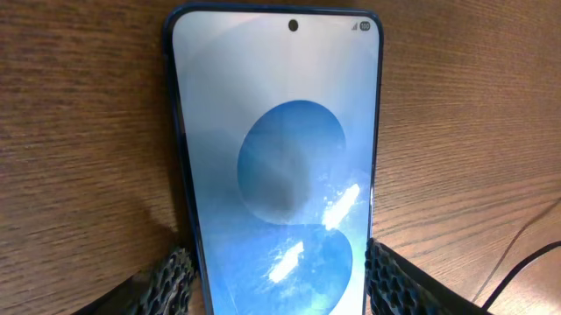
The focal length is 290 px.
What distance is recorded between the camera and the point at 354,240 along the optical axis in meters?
0.117

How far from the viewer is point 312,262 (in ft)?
0.358

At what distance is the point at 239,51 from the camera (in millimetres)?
80

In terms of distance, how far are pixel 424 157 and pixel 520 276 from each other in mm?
223

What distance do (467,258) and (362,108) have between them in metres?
0.175

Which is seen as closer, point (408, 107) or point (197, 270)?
point (197, 270)

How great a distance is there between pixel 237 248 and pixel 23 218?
0.059 meters

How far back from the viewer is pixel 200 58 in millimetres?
75

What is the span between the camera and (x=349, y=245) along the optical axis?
0.116m

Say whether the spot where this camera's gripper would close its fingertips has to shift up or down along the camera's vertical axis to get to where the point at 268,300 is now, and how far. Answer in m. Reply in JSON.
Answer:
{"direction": "down", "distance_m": 0.019}

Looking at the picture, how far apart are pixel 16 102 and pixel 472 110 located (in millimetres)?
197

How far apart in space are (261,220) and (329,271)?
0.137 feet

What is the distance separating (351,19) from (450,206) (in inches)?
5.45

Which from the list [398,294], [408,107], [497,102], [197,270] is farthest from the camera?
[497,102]

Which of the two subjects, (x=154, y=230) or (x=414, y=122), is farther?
(x=414, y=122)

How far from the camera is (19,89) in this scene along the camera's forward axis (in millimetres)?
68

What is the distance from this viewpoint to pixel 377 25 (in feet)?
0.317

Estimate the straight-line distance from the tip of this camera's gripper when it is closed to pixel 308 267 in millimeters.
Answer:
19

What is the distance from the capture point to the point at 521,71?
175 millimetres

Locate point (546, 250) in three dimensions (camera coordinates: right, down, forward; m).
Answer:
(0.259, 0.090, 0.275)

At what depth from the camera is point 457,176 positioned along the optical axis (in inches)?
6.68

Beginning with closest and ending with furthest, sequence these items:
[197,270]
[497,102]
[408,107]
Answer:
[197,270]
[408,107]
[497,102]

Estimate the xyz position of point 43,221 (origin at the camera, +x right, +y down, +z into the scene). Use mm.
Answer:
(-66, 18, 78)

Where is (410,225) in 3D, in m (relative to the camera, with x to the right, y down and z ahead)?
(0.073, 0.038, 0.160)

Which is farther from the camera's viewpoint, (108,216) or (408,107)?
(408,107)

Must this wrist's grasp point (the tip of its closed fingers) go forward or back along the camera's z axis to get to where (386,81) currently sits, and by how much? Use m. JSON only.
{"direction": "forward", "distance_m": 0.028}

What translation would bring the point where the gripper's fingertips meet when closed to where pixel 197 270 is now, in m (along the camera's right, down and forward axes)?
(-0.028, 0.006, 0.004)
